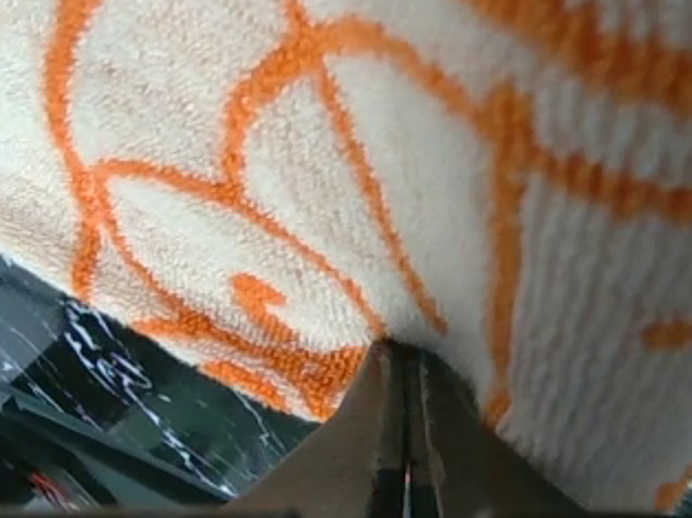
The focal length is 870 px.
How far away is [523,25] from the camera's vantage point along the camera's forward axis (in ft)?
0.25

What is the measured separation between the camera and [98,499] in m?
0.49

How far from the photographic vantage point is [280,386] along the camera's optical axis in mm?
168

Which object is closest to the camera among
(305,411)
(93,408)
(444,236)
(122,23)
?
(444,236)

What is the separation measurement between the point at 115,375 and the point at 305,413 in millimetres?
171

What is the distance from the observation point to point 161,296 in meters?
0.17

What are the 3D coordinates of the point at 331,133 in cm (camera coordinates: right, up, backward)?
(-0.2, 1.6, -11.2)

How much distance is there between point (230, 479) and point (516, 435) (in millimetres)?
239

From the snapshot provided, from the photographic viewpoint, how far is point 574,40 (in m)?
0.07

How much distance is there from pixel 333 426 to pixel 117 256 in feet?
0.27

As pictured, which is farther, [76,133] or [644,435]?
[76,133]

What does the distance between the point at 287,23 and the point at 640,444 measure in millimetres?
66

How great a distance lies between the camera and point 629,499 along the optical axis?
108 mm

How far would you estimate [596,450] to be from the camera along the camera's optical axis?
0.10 metres

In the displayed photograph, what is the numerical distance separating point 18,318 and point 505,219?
0.974ft

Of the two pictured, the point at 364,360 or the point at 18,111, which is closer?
the point at 364,360

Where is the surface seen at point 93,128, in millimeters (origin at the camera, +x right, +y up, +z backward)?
(-42, 22, -147)

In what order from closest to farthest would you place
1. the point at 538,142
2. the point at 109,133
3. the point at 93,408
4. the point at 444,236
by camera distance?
the point at 538,142, the point at 444,236, the point at 109,133, the point at 93,408

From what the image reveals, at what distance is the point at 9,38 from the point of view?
5.67 inches

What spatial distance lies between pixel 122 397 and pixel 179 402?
0.173ft

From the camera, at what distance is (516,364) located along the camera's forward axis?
10.2 centimetres

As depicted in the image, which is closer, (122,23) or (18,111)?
(122,23)

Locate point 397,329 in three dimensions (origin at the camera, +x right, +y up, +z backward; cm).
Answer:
(0.8, -1.1, -13.2)
